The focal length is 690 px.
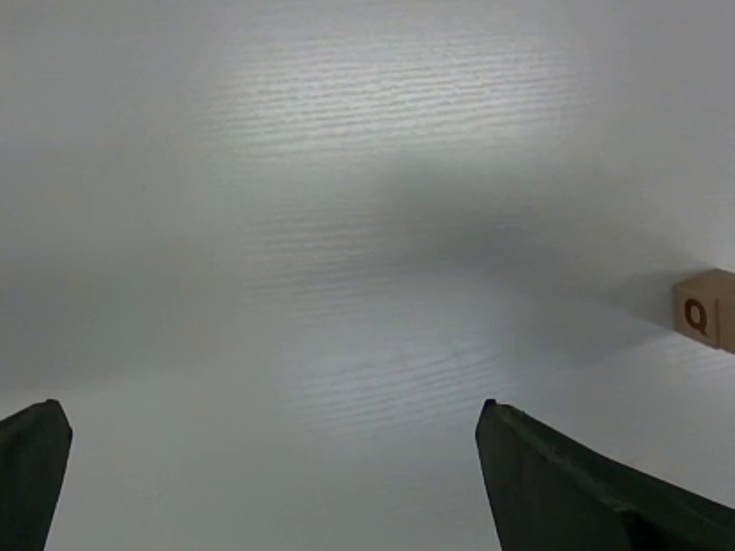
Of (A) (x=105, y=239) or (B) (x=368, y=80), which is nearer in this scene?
(A) (x=105, y=239)

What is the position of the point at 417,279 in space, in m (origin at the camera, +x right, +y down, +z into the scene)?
(0.024, 0.003, 0.340)

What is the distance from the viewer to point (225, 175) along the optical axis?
0.297 m

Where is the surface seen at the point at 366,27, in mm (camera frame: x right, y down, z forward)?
(-1, -104, 302)

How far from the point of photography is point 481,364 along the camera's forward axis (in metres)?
0.364

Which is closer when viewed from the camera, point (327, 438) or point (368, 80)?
point (368, 80)

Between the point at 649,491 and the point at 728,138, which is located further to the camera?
the point at 728,138

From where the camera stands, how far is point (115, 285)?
0.960 feet

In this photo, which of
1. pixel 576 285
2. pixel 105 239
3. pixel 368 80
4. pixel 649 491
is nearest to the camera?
pixel 649 491

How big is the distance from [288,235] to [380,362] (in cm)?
8.1

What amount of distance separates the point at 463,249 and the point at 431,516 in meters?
0.150

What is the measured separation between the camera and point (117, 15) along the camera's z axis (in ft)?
0.882

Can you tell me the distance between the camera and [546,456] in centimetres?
11.2

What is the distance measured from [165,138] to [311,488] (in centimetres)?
18.7

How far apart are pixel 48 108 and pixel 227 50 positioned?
75mm

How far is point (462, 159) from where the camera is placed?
0.332 meters

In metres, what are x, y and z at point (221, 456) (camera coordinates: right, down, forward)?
(-0.072, 0.089, 0.329)

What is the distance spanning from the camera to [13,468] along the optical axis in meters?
0.116

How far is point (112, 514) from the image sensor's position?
1.042 feet

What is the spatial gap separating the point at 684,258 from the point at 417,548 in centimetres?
21.4

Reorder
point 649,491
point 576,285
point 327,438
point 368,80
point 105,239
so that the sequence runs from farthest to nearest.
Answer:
point 576,285 > point 327,438 > point 368,80 > point 105,239 > point 649,491

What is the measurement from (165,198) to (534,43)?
0.590 feet

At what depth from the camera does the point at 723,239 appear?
1.293 ft
